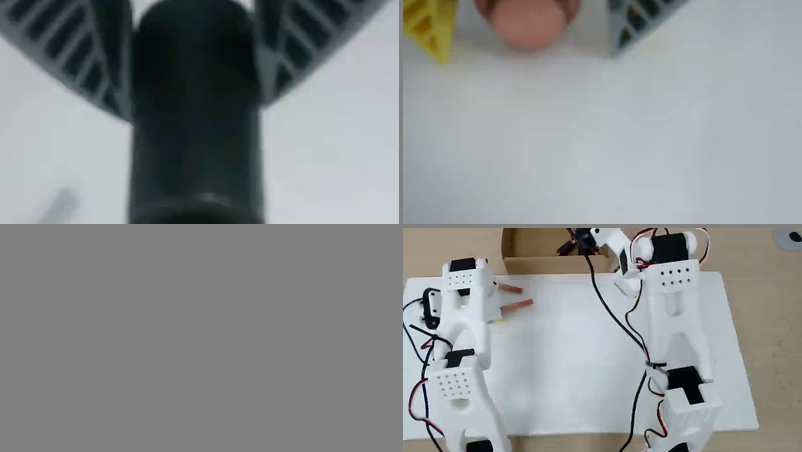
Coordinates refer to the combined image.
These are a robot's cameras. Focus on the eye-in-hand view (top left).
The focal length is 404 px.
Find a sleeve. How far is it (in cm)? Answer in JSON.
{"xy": [193, 160], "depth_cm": 8.8}
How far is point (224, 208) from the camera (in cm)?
8.6
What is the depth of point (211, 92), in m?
0.10
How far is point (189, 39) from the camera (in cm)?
10.1
